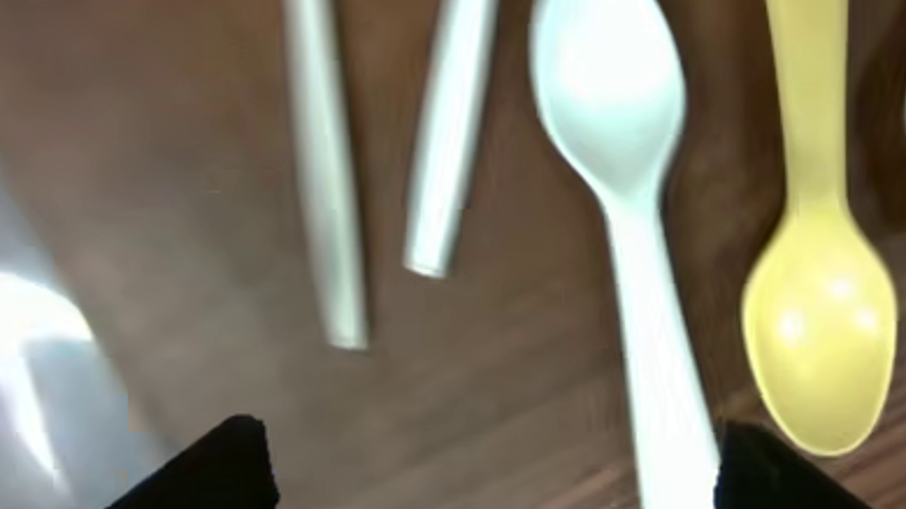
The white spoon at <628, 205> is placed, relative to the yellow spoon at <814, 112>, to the left in this shot.
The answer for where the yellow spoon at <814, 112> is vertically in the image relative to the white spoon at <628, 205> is up.
